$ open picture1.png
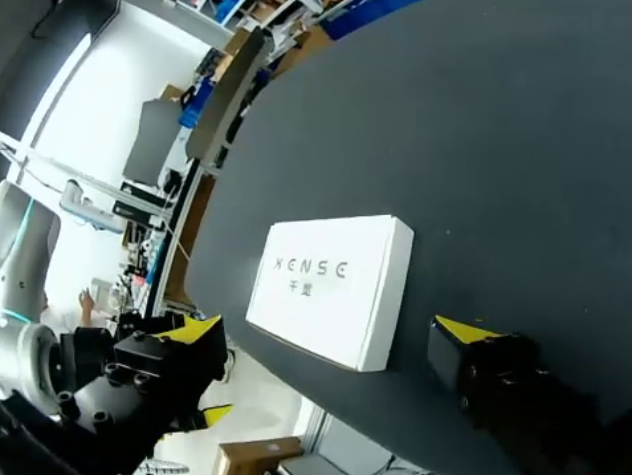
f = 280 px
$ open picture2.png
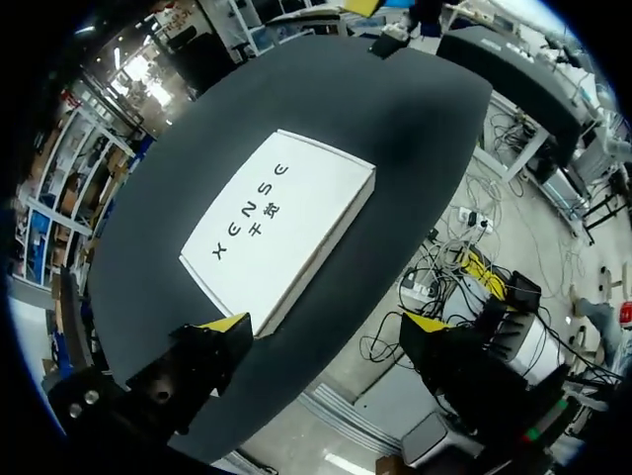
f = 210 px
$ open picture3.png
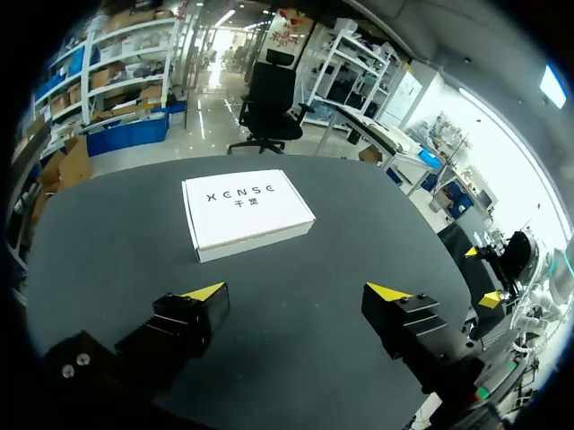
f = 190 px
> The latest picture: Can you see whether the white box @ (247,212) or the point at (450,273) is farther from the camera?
The point at (450,273).
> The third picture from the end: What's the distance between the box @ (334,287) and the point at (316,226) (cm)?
7.6 cm.
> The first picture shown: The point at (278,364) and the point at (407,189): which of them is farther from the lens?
The point at (278,364).
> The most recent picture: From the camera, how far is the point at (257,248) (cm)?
29.9 cm.
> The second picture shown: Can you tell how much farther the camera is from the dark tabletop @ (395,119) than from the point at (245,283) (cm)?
7.7 cm.
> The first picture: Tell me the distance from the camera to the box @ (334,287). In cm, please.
25.7 cm.
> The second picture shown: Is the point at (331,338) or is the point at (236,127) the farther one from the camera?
The point at (236,127).
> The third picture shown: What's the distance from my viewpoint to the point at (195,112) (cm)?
212.2 cm.
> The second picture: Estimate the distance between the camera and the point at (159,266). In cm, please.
26.6 cm.
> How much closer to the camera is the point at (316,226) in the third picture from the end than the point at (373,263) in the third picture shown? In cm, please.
5.8 cm.
